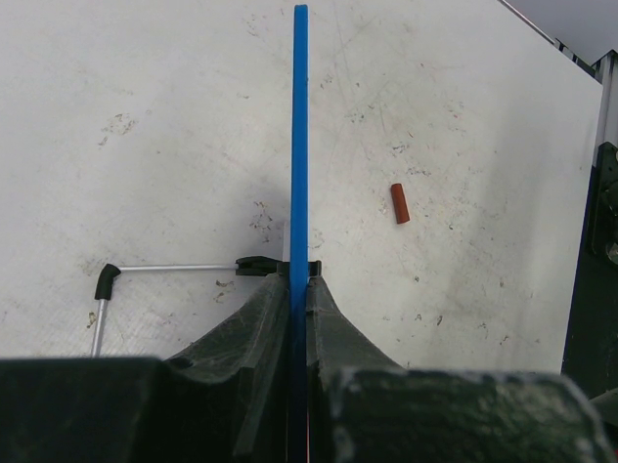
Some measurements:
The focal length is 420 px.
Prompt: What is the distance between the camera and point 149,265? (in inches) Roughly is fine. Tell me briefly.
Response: The depth of point 149,265 is 13 inches.

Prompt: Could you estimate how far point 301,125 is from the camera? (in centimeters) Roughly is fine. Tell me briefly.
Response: Point 301,125 is at a depth of 15 centimeters.

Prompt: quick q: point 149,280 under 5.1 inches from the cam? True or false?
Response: False.

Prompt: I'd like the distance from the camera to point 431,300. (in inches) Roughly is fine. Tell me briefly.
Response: The camera sees point 431,300 at a depth of 16 inches.

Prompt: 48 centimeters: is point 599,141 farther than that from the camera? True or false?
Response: True.

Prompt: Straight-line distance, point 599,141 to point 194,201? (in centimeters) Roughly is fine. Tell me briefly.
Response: The estimated distance from point 194,201 to point 599,141 is 59 centimeters.

